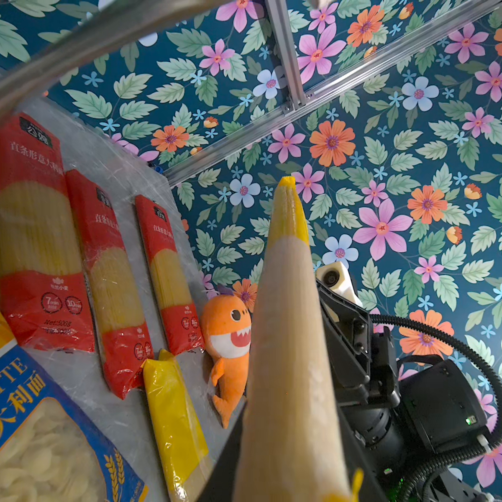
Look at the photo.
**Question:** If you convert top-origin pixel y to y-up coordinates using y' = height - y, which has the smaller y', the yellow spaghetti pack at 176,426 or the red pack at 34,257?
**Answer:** the yellow spaghetti pack

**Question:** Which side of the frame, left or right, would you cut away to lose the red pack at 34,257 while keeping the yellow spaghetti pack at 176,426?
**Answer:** left

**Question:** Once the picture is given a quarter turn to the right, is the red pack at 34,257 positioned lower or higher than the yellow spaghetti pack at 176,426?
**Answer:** higher

